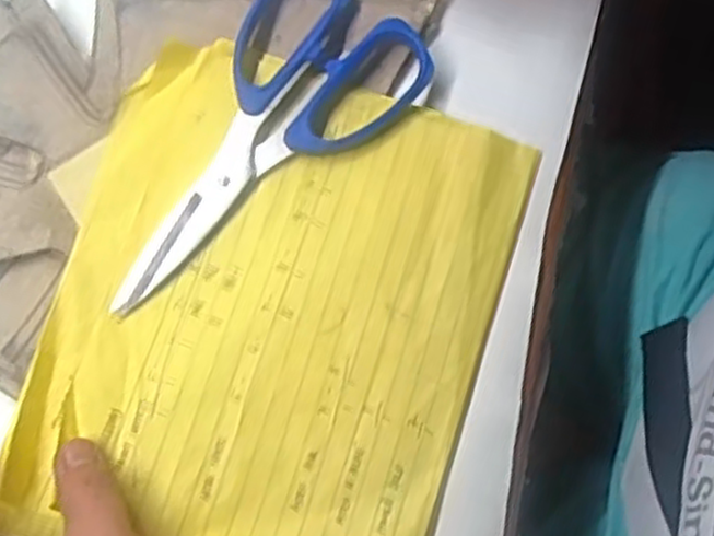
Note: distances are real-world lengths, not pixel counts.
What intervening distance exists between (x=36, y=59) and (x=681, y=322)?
366mm

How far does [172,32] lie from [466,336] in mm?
197

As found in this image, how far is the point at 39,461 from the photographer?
341 millimetres

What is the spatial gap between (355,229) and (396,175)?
0.104ft

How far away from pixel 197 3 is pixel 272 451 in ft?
0.69

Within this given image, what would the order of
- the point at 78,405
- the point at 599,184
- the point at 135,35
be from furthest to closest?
the point at 599,184
the point at 135,35
the point at 78,405

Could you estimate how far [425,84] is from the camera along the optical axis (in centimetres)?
38.1

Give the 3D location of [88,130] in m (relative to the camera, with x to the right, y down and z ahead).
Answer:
(-0.124, -0.063, 0.381)

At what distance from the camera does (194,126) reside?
37.3 cm

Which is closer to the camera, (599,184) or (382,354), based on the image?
(382,354)

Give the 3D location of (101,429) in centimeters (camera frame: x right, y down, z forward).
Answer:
(-10.8, 6.8, 34.8)

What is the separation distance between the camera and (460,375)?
35.8 cm

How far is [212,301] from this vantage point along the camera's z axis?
36.1cm

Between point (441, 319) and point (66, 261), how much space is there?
170mm

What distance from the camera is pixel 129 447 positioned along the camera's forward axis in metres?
0.35

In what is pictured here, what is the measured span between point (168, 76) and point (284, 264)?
0.10m

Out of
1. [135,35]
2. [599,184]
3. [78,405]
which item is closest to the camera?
[78,405]

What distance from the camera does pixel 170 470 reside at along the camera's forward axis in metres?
0.35

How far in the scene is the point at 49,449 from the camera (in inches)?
13.41

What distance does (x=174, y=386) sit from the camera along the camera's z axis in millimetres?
354

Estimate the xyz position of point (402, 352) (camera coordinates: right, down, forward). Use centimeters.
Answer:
(2.0, 3.7, 35.8)

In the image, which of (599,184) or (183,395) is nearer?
(183,395)

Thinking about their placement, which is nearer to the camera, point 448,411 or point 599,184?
point 448,411
